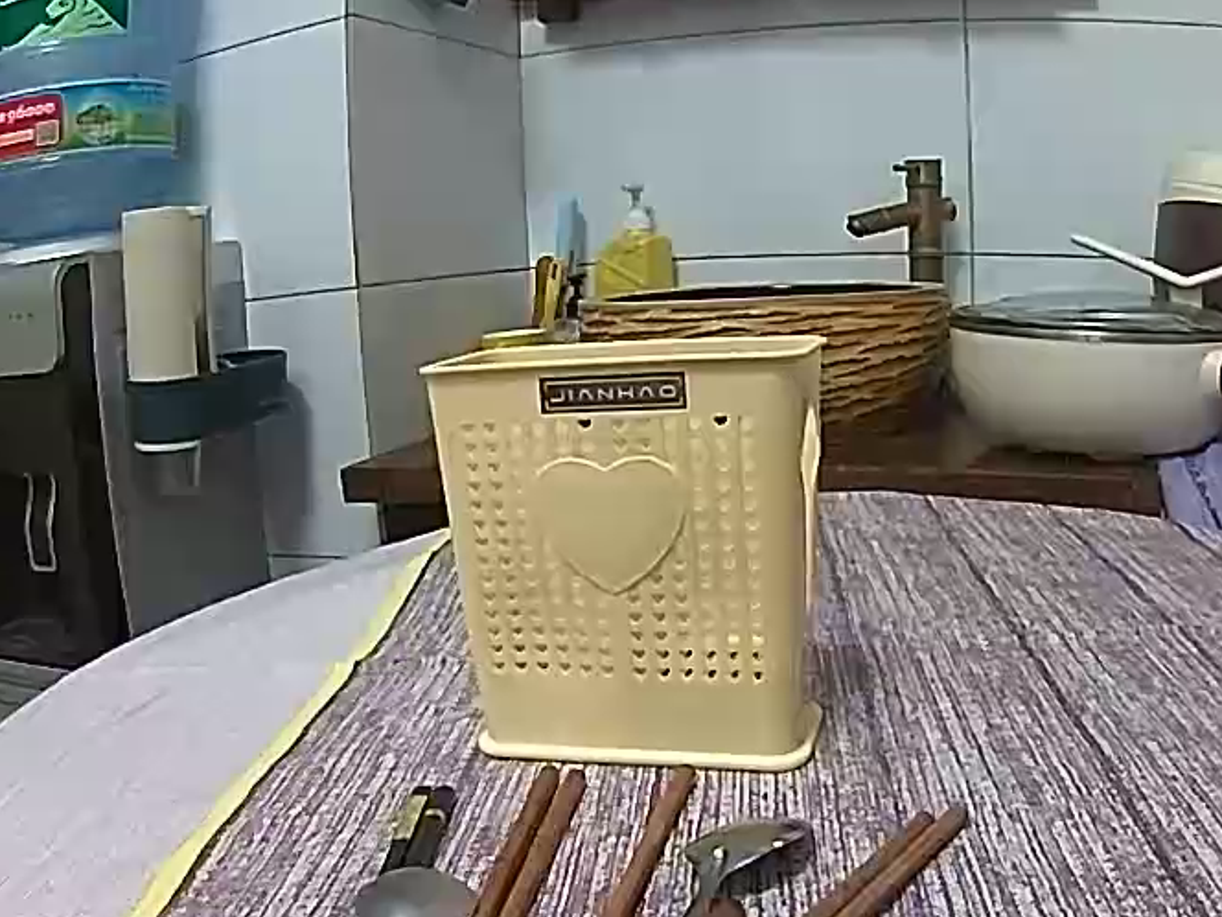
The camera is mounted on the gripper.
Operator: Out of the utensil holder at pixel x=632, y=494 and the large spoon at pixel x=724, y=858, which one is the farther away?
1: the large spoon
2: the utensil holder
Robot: 2
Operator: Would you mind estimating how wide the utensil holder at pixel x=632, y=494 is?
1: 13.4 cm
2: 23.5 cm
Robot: 1
